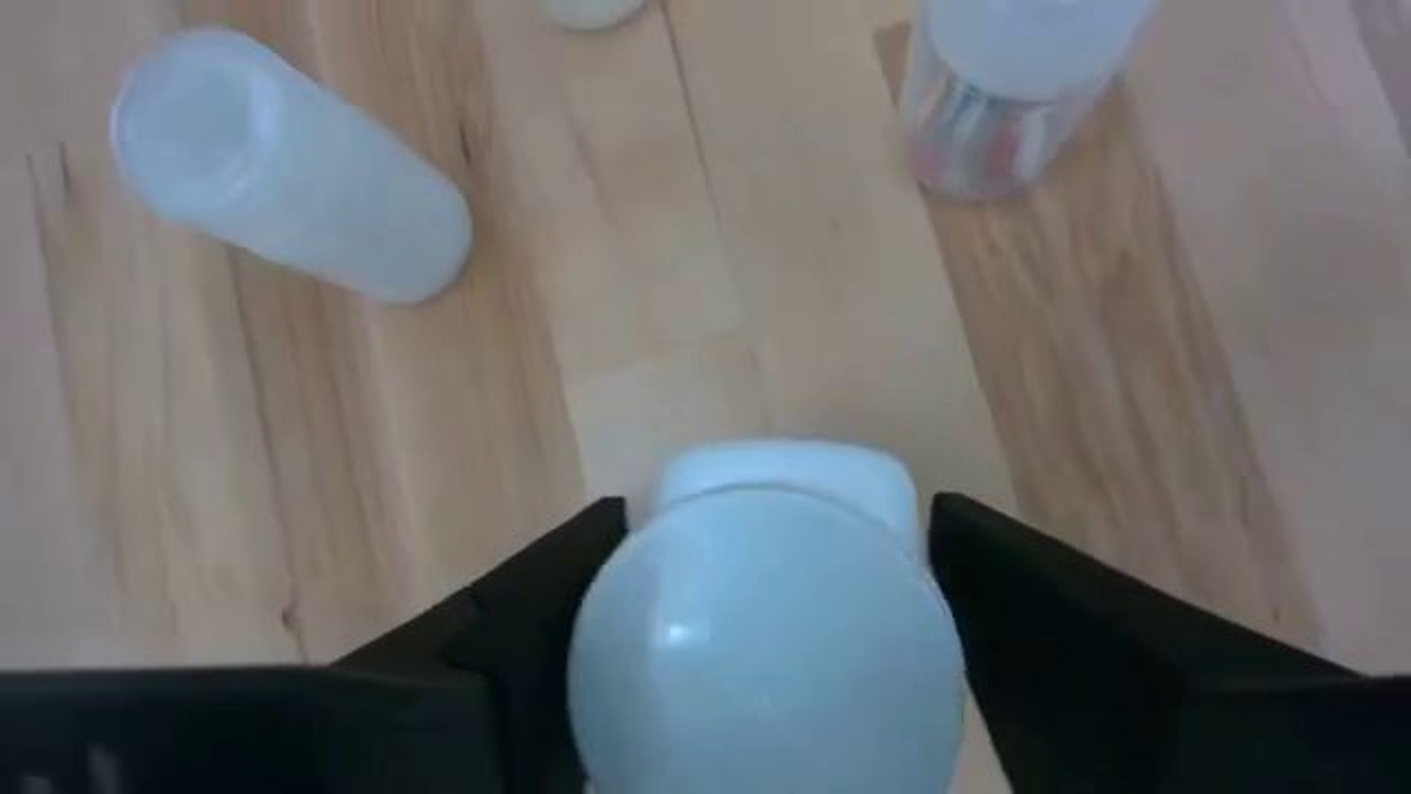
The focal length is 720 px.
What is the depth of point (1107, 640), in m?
0.065
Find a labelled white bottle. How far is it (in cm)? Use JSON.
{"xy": [256, 162], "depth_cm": 11.0}
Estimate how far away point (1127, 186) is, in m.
0.146
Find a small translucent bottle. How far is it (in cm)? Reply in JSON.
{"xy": [1017, 58], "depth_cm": 10.0}
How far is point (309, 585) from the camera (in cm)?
16.8
